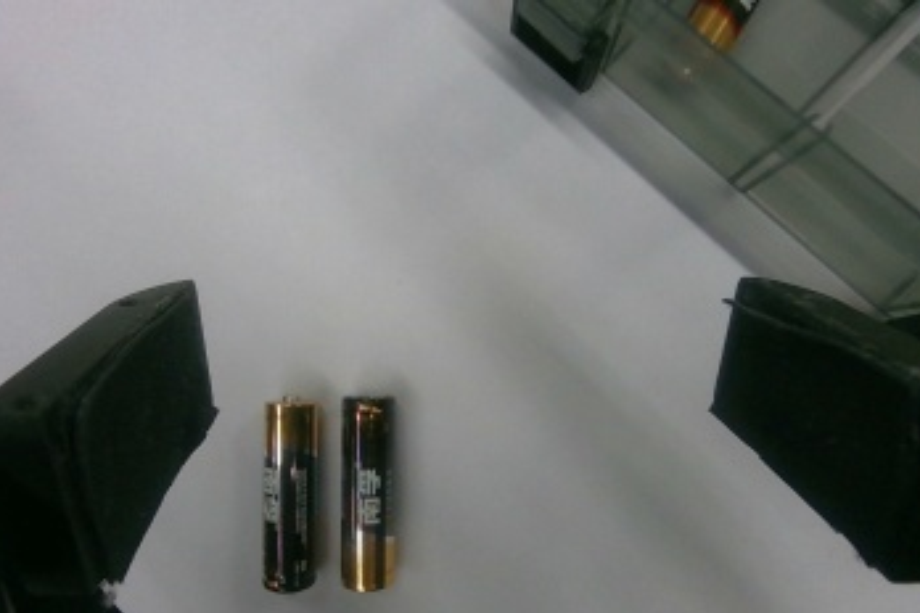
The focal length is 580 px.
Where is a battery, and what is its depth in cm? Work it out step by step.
Location: (289, 416)
Opposite edges: (287, 590), (292, 398)
Size in the image = √((292 - 287)² + (590 - 398)²) = 192 px
Real size ≈ 4.9 cm
Distance = focal length × real size / size in the image = 580 × 4.9 / 192 = 14.8 cm
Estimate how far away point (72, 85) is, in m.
0.18
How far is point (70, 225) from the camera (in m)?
0.17
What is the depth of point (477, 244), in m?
0.16
